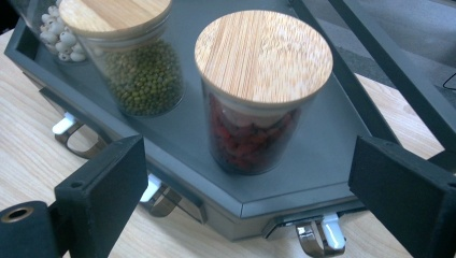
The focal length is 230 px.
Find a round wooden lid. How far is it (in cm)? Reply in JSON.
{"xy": [264, 56], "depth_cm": 11.4}
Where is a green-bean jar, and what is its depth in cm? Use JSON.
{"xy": [117, 27], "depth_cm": 12.9}
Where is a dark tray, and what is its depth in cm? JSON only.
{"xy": [285, 184], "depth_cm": 15.9}
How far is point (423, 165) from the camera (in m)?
0.069
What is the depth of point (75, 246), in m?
0.061
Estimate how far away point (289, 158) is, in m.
0.169
